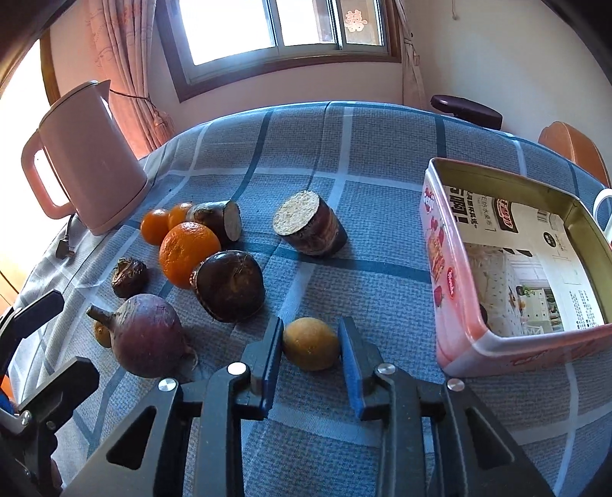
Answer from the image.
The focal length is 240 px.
What's the camera's distance to pixel (493, 146)?
Maybe 0.175 m.
Estimate the distance between the camera and pixel (260, 78).
0.910 m or so.
Which lies at the greater depth: pixel (233, 132) or pixel (287, 343)?
Pixel (233, 132) is farther.
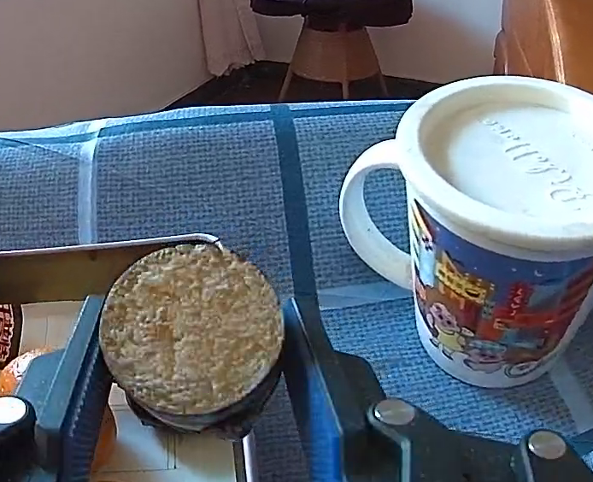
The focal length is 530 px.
What's the camera's distance to pixel (210, 447)?
Maybe 0.185 m.
Estimate the distance between the camera and pixel (169, 22).
1.990 m or so.
Which lies at the greater depth: pixel (18, 62) or pixel (192, 202)?
Pixel (18, 62) is farther.
